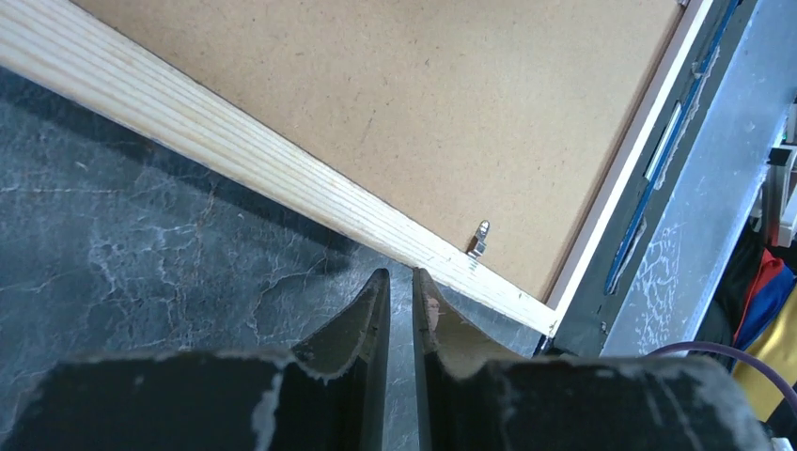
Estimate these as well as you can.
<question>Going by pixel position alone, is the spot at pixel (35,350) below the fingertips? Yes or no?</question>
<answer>Yes.</answer>
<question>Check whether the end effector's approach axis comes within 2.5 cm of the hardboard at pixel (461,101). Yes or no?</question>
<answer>No.</answer>
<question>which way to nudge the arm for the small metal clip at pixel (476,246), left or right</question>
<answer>Right.</answer>
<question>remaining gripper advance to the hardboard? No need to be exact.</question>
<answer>5 cm.</answer>
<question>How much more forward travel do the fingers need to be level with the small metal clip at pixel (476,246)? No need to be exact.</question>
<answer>3 cm.</answer>
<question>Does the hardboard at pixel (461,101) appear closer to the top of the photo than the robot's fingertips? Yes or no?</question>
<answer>Yes.</answer>
